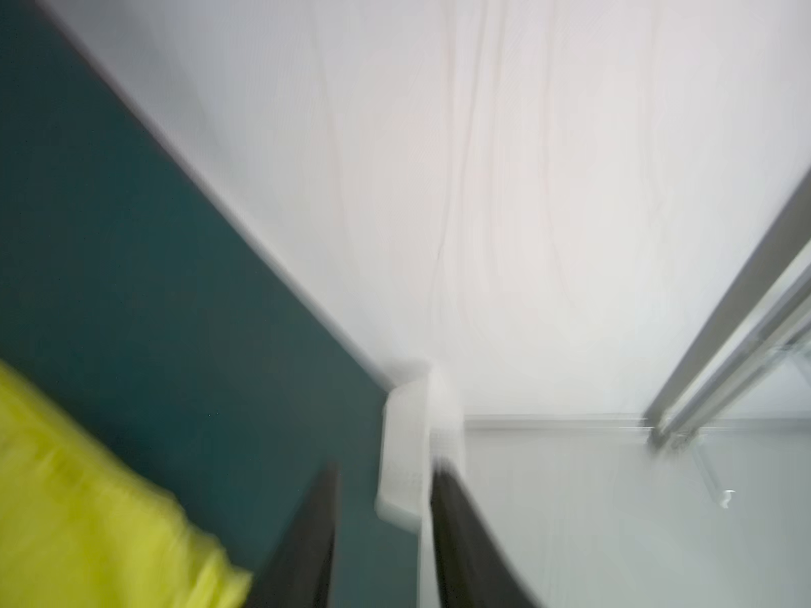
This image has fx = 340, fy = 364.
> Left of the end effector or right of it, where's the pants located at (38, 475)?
left
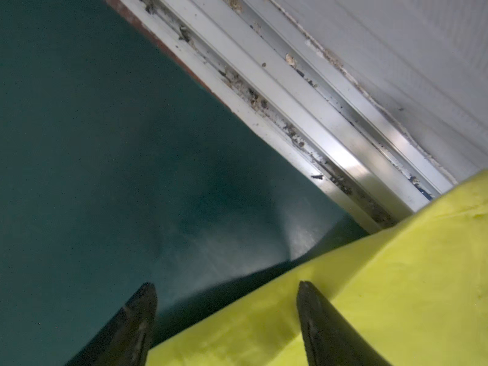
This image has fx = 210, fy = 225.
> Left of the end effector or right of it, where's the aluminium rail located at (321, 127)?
right
